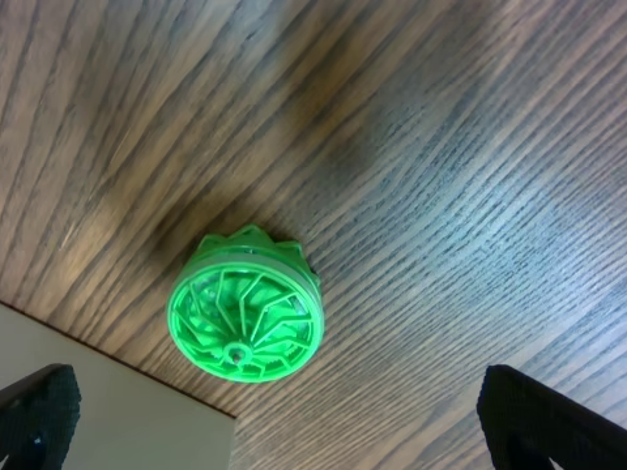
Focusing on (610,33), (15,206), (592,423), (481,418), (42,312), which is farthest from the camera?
(42,312)

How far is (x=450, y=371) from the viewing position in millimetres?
178

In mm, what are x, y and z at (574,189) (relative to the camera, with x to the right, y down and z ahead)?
(81, -14, 141)

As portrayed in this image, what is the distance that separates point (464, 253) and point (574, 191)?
0.038m

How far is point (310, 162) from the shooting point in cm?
13.5

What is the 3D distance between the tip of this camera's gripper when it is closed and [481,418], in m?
0.048

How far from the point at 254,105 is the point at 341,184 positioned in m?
0.037

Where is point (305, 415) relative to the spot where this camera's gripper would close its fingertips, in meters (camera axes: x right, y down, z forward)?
(0.006, 0.047, 0.097)

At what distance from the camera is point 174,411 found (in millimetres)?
175

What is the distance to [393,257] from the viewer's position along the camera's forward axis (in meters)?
0.152

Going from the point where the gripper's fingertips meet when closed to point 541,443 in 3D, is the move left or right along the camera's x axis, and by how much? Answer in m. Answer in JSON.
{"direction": "right", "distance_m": 0.050}

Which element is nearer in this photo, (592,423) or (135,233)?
(592,423)

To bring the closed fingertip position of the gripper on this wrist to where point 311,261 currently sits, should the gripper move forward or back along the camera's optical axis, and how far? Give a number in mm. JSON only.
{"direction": "forward", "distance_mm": 58}

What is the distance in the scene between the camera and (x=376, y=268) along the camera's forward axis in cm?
15.4

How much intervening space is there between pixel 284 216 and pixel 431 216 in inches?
1.92

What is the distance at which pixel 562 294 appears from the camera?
160 mm

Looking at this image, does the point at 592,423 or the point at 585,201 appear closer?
the point at 592,423

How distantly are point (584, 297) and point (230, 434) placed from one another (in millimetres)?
151

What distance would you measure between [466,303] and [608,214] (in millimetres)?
52

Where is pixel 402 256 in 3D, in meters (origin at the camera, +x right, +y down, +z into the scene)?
(0.031, 0.007, 0.152)

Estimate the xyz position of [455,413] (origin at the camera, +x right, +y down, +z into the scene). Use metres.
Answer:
(0.061, 0.077, 0.190)

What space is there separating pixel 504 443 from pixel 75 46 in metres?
0.147

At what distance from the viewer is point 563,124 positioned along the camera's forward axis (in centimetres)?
13.1

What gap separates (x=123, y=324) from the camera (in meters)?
0.165

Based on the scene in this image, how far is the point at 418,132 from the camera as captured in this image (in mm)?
131

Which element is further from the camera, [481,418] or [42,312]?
[42,312]

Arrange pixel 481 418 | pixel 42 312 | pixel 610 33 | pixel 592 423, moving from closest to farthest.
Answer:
pixel 592 423 → pixel 481 418 → pixel 610 33 → pixel 42 312
